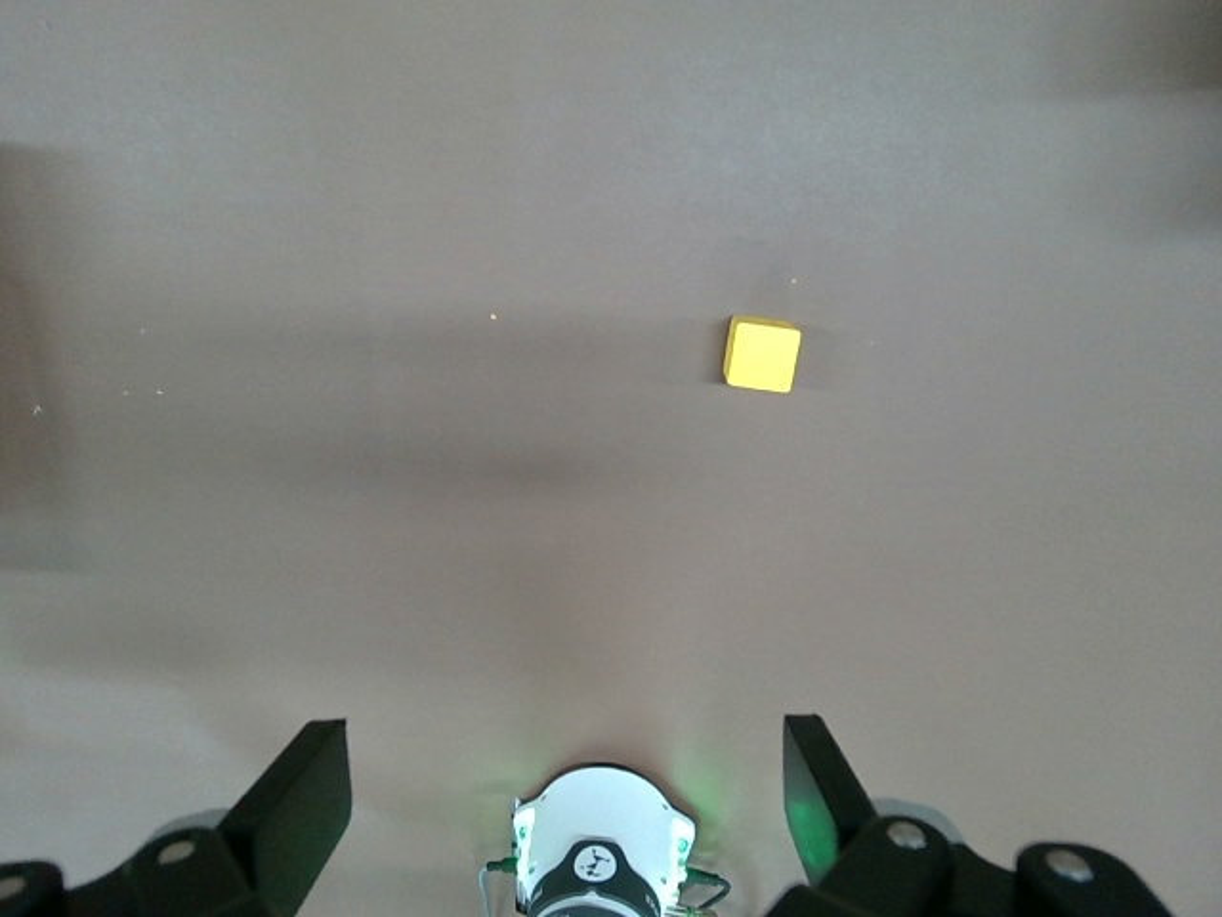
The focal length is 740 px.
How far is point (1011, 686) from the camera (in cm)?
68.8
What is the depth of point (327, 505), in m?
0.681
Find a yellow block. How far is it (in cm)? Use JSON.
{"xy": [760, 348], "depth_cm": 56.2}
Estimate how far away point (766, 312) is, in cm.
59.7
